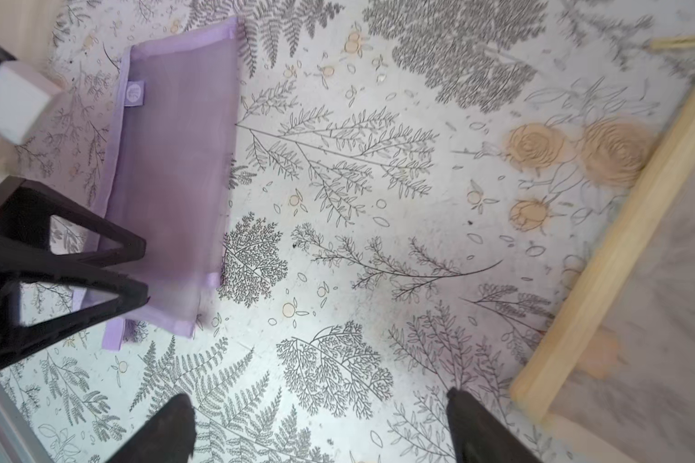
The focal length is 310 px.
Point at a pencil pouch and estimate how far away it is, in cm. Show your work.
Pixel: (176, 174)
Opposite edges: (147, 323), (177, 35)
Apparent size = √((177 − 147)² + (323 − 35)²) = 290 px
True size ≈ 24.8 cm
Distance from the camera = focal length × true size ÷ apparent size = 310 × 24.8 ÷ 290 = 26.5 cm
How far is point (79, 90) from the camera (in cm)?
32.0
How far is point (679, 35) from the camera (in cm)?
17.4
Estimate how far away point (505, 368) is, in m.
0.170
